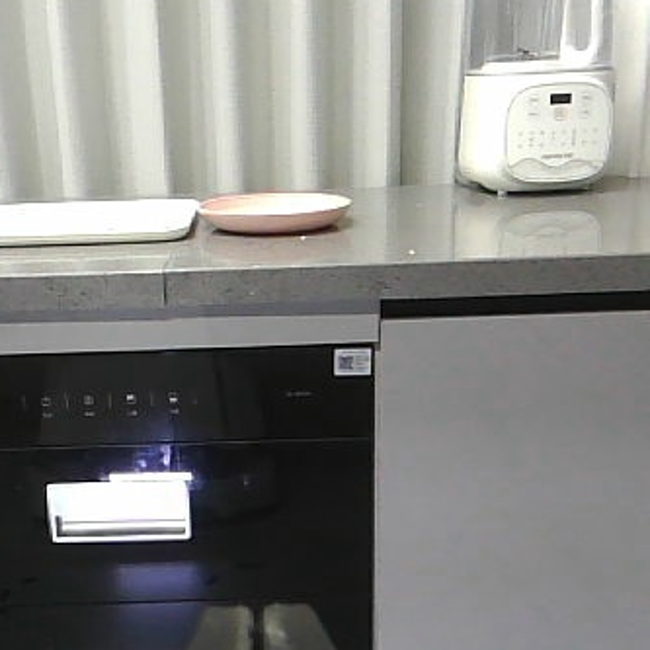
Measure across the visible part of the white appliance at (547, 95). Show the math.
Real size ≈ 20.9 cm
Edges: (461, 95), (611, 95)
Size in pixels = 611 - 461 = 150 px
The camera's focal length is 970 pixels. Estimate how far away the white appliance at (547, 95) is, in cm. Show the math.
Distance = focal length × real size / size in pixels = 970 × 20.9 / 150 = 135.2 cm
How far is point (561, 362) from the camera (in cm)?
103.3
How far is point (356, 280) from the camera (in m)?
0.996
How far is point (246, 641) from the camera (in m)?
0.105
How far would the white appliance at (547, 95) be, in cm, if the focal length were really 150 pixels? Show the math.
Distance = focal length × real size / size in pixels = 150 × 20.9 / 150 = 20.9 cm
